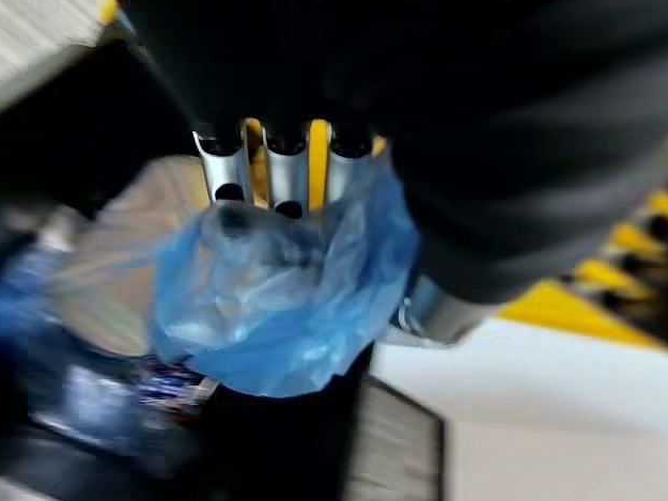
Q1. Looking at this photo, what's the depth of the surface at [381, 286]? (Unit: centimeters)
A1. Close to 10.3cm.

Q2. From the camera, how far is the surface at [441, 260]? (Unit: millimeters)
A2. The camera is 75mm from the surface at [441, 260].

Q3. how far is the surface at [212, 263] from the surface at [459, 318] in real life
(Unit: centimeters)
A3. Around 7.8cm, point to point.

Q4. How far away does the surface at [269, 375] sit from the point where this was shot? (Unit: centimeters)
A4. The depth is 10.8cm.

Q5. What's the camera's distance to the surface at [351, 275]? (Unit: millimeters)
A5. Close to 105mm.

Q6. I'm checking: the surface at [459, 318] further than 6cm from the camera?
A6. yes

